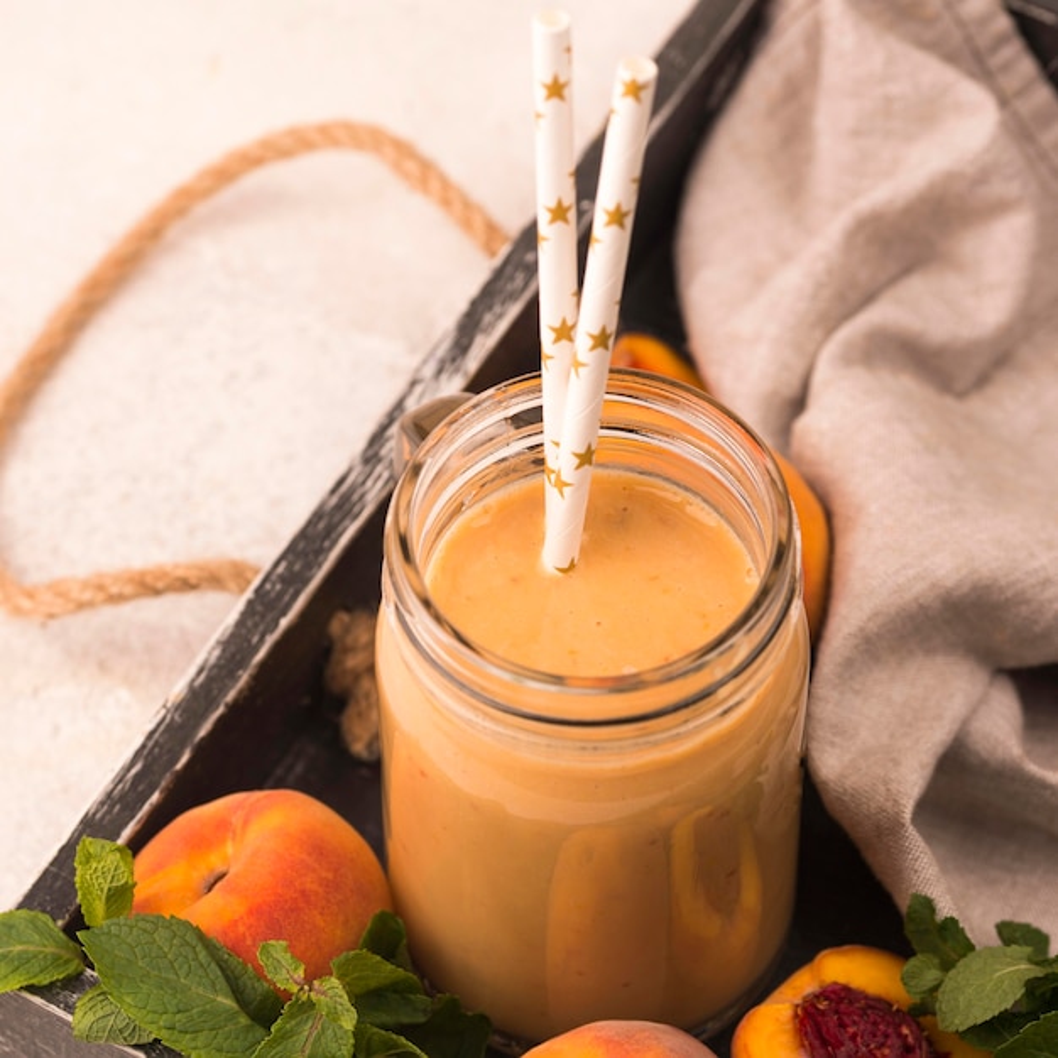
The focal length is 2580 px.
Side to side, the width of the jar rim is about 3 in.
The depth of the mint leaf at (x=171, y=986) is 19 in.
The span of the creamy orange liquid from edge to edge is 3 in.
The whole peach at (x=264, y=874) is at a depth of 20 in.
